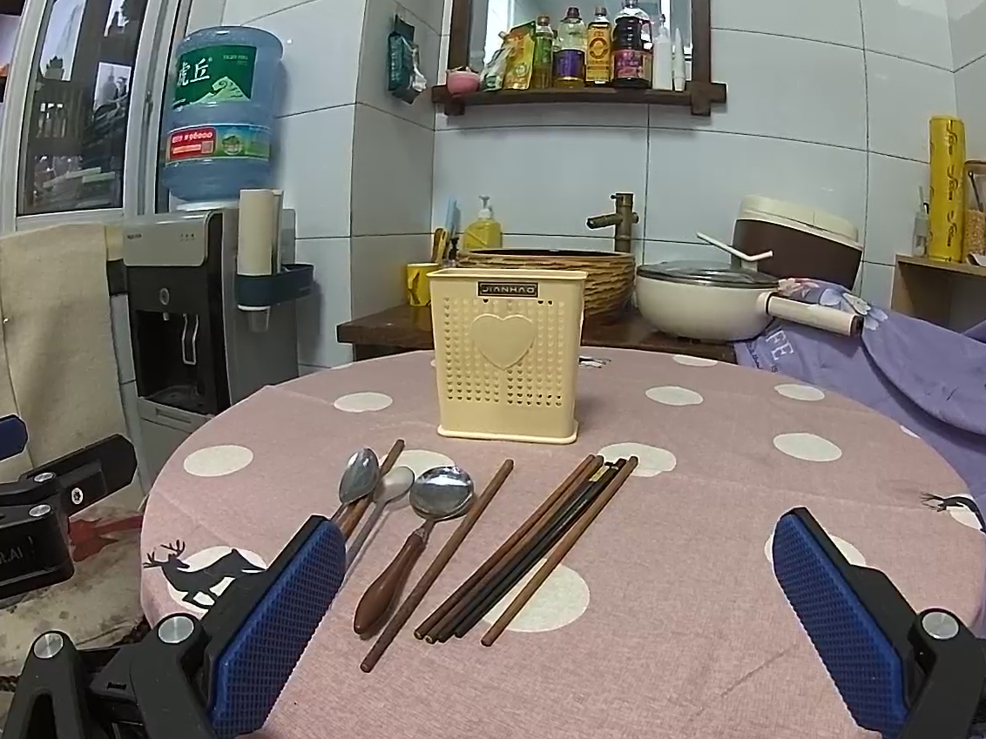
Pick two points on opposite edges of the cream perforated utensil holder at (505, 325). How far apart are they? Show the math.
True size ~ 13.0 cm
Opposite edges: (435, 352), (578, 357)
Size in the image = sqrt((578 - 435)**2 + (357 - 352)**2) = 143 px
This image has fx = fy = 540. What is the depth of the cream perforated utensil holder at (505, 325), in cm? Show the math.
Depth = focal length * true size / size in the image = 540 * 13.0 / 143 = 49.1 cm
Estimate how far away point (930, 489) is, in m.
0.379
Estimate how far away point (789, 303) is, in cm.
86.1
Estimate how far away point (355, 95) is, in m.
0.992
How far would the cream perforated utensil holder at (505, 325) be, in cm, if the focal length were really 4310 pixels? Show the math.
Depth = focal length * true size / size in the image = 4310 * 13.0 / 143 = 391.8 cm
